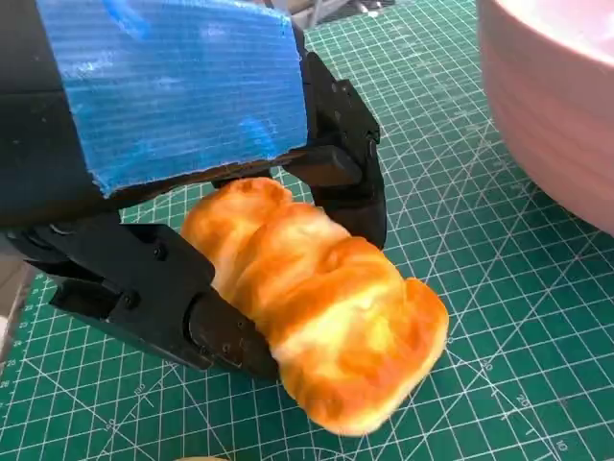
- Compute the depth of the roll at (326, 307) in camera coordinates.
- ~11.0 centimeters.
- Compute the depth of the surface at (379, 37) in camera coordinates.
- ~30.2 centimeters.
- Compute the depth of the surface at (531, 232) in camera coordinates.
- ~17.0 centimeters.
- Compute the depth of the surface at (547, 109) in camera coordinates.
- ~10.9 centimeters.
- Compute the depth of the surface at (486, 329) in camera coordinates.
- ~14.7 centimeters.
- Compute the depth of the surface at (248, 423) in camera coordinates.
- ~14.2 centimeters.
